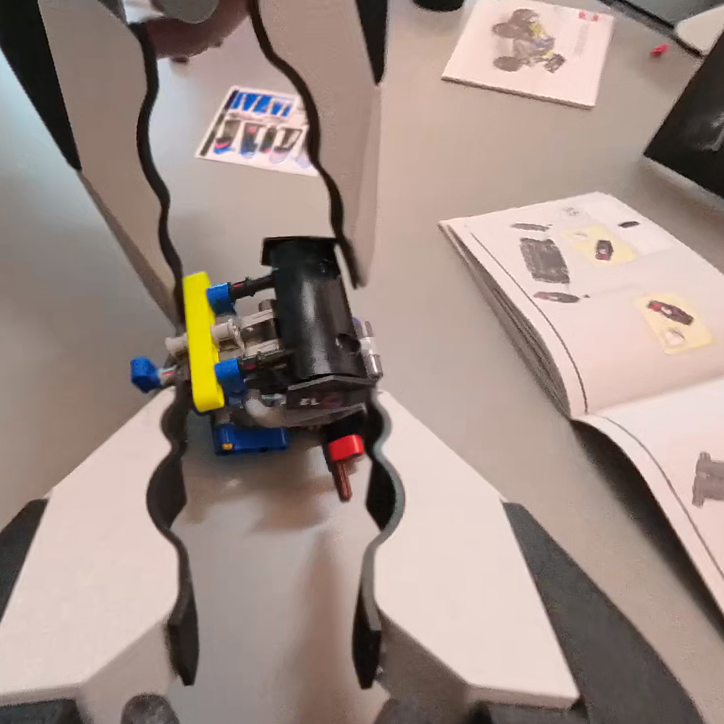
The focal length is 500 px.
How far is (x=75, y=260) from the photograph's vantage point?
25.9 centimetres

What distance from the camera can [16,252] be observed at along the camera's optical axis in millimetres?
257

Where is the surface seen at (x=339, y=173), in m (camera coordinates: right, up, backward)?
(-0.010, 0.058, -0.171)

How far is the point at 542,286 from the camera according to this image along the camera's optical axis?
0.901 ft

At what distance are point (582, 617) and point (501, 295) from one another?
215mm

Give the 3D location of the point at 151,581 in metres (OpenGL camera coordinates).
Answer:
(-0.032, -0.033, -0.067)

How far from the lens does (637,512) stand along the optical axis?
21.9 cm

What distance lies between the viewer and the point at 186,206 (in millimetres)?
296

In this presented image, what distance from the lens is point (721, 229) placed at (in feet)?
1.113

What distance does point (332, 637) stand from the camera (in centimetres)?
16.8

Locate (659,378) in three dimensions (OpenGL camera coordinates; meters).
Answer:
(0.130, -0.011, -0.255)

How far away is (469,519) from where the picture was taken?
88 millimetres

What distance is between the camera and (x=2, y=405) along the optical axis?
201 millimetres
